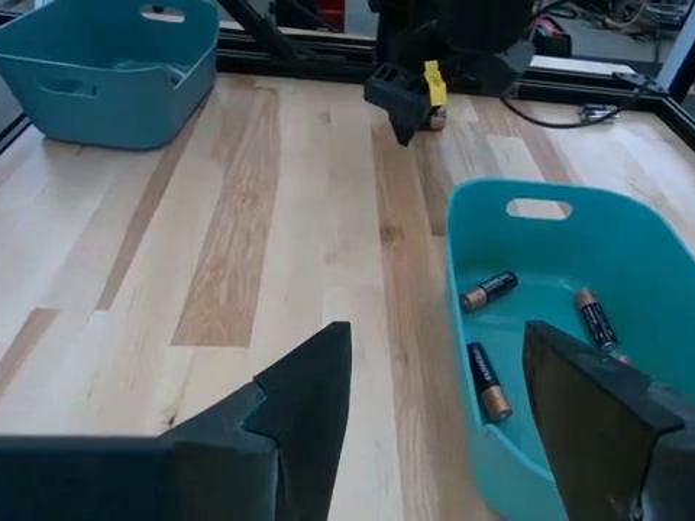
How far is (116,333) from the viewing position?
0.296 meters

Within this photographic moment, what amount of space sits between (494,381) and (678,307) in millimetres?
121

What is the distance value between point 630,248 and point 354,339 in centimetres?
20.0

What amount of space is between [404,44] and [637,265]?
26.7cm

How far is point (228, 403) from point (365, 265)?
286 millimetres

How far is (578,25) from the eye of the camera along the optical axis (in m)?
3.627

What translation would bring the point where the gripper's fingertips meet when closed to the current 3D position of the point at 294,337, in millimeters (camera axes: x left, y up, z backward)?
(53, -30, -194)

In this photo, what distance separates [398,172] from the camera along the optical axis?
45.0 centimetres

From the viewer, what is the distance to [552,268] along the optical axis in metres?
0.343

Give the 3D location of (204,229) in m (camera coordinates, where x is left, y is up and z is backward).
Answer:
(0.108, 0.024, -0.372)

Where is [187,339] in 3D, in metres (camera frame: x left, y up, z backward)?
(0.097, -0.048, -0.296)

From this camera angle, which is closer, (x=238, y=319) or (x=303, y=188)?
(x=238, y=319)

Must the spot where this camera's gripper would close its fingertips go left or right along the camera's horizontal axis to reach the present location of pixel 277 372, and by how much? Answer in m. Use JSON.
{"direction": "left", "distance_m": 0.032}

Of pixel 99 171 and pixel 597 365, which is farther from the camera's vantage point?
pixel 99 171

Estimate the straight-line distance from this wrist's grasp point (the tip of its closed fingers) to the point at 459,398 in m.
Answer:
0.185

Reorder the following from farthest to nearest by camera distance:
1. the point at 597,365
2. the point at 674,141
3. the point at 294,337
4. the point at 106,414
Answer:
the point at 674,141, the point at 294,337, the point at 106,414, the point at 597,365

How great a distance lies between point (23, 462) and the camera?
38 millimetres

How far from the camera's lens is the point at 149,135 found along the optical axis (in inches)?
17.15

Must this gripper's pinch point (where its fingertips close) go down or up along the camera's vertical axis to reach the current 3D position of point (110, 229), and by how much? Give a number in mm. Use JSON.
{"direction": "up", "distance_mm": 42}

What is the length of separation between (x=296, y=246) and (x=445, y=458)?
18.8 centimetres

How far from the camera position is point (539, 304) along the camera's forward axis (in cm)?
33.3

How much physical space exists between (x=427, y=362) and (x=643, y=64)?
3668 millimetres

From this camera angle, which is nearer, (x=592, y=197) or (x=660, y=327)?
(x=660, y=327)

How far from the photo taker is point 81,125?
1.387ft

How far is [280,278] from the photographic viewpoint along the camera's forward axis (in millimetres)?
338

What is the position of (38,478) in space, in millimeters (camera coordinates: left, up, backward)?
(23, -17, -38)

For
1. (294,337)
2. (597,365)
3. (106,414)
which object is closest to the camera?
(597,365)
